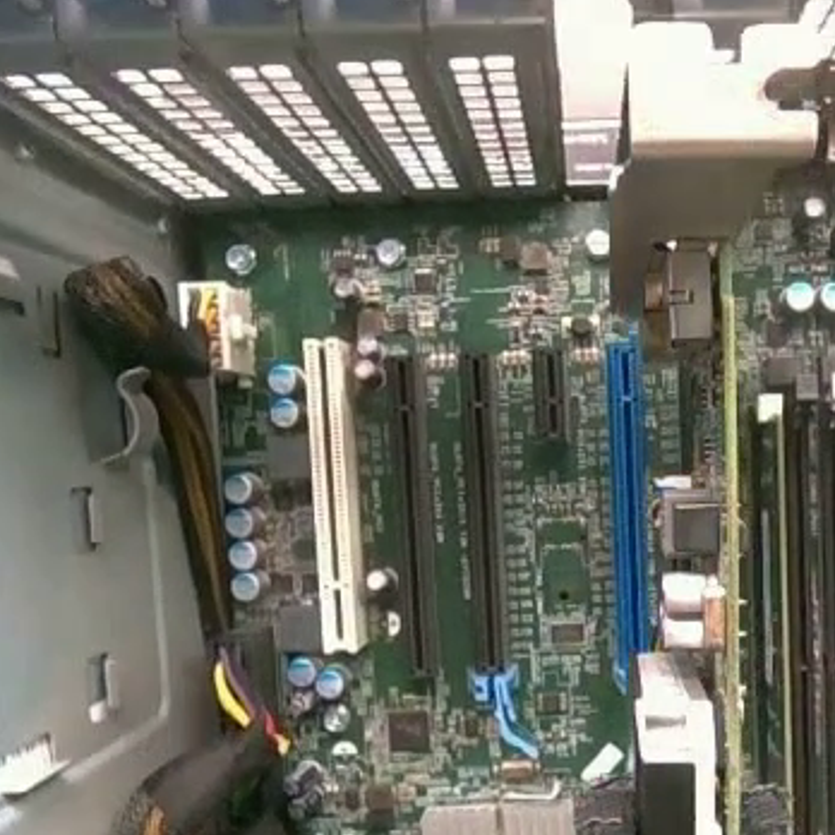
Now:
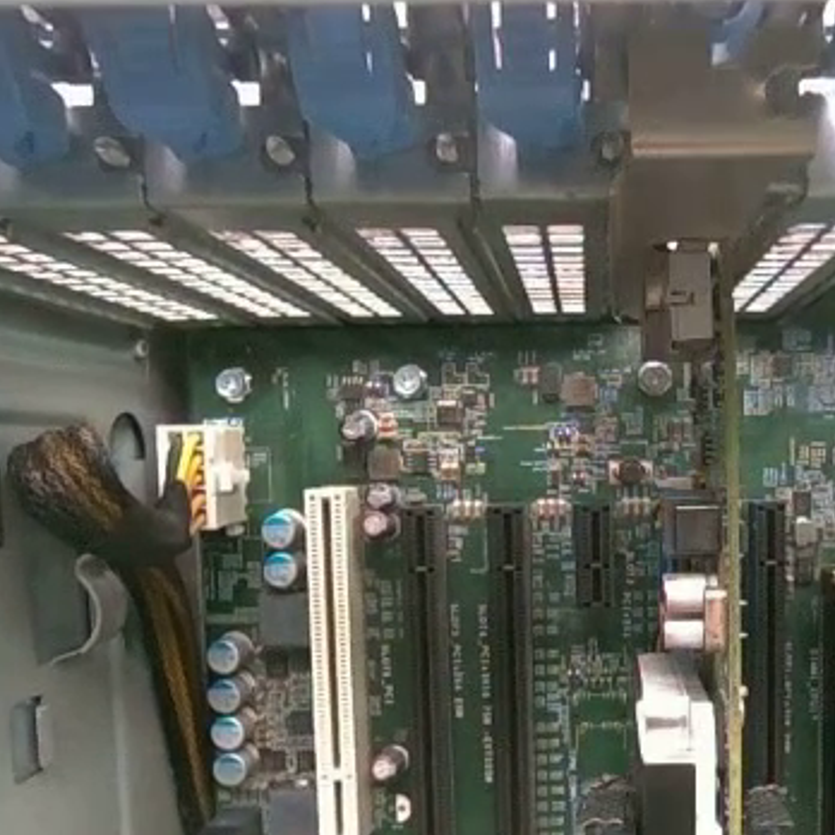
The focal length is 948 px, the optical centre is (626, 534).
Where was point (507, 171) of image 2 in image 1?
[448, 2]
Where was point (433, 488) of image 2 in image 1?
[412, 344]
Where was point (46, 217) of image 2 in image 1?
[103, 50]
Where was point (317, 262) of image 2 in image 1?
[309, 111]
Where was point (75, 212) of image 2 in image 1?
[126, 44]
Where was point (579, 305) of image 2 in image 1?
[530, 176]
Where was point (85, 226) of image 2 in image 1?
[131, 62]
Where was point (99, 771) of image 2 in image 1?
[138, 567]
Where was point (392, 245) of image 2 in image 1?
[368, 89]
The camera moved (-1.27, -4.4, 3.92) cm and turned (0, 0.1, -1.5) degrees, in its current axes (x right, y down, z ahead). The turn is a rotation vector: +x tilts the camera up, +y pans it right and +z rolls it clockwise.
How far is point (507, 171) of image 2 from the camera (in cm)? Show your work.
Same point in image 1: (448, 2)
Lens distortion: small
Corrected for the turn = (448, 2) rotated by (0, -0.1, 1.5) degrees = (460, -3)
Shift in y = -3 - 171 = -174 px
Pixels from centre = -3 - 534 = -537 px
Depth = (focal length · move down - pixels from centre · move ahead) / shift = (948 · (-4.4) - (-537) · 3.92) / (-174) = (-4171.2 - (-2105.04)) / (-174) = -2066.16 / (-174) = 11.9 cm
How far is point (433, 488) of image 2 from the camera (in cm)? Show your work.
Same point in image 1: (412, 344)
Lens distortion: small
Corrected for the turn = (412, 344) rotated by (0, -0.1, 1.5) degrees = (415, 338)
Shift in y = 338 - 488 = -150 px
Pixels from centre = 338 - 534 = -196 px
Depth = (focal length · move down - pixels from centre · move ahead) / shift = (948 · (-4.4) - (-196) · 3.92) / (-150) = (-4171.2 - (-768.32)) / (-150) = -3402.88 / (-150) = 22.7 cm
